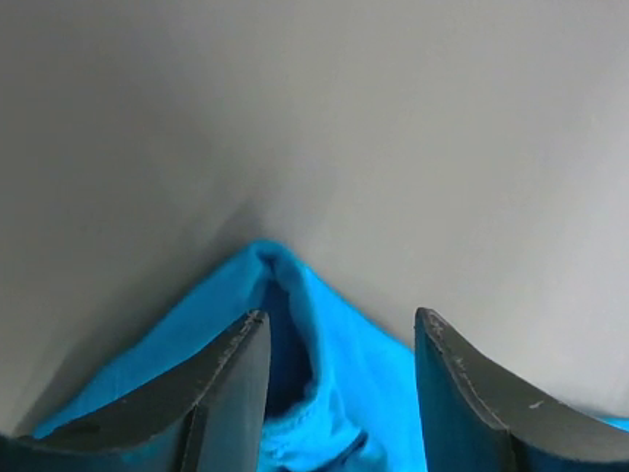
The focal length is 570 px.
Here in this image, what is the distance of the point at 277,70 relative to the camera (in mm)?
154

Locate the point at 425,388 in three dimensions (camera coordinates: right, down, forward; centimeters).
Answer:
(2.5, 3.4, 12.6)

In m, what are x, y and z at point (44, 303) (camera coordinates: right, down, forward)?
(-0.062, 0.016, 0.132)

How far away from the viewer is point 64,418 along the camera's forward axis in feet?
0.453

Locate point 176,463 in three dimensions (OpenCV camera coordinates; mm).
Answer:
(-17, 28, 70)

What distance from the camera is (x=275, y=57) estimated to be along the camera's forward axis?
0.500 feet

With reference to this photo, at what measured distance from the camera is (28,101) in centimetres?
11.8

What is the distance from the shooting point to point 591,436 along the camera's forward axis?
0.220 ft

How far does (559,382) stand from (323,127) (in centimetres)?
28.8

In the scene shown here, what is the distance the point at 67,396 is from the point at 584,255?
293 mm

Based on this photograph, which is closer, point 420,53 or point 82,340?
point 82,340

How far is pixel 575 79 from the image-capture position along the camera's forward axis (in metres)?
0.260

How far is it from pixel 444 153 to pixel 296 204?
0.071 meters

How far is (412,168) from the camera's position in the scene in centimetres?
20.2

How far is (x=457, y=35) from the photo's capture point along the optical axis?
7.77 inches

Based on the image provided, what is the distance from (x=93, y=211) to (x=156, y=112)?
0.089 ft

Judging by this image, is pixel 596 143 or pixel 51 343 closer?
pixel 51 343

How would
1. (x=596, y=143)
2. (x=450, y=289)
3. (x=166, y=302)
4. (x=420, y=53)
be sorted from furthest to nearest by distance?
(x=596, y=143) → (x=450, y=289) → (x=420, y=53) → (x=166, y=302)

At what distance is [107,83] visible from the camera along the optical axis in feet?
0.415

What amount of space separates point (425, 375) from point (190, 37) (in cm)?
9.5

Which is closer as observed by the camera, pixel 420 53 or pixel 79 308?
pixel 79 308

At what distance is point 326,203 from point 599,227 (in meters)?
0.227

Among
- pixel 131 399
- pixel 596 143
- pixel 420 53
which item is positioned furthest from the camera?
pixel 596 143
